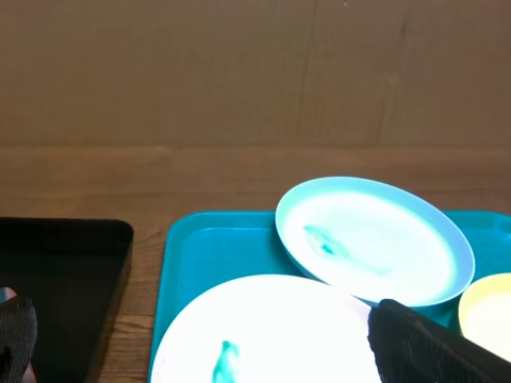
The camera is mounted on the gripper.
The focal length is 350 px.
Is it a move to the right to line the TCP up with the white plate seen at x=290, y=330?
yes

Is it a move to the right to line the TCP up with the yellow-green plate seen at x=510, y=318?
yes

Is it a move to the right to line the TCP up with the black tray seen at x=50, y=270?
no

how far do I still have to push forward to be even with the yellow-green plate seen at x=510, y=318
14 centimetres

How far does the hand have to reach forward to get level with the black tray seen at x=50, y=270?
20 centimetres

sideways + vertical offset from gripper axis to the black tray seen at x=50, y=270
left: 15 centimetres, down: 15 centimetres

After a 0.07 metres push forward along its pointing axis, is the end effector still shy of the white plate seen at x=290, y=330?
yes

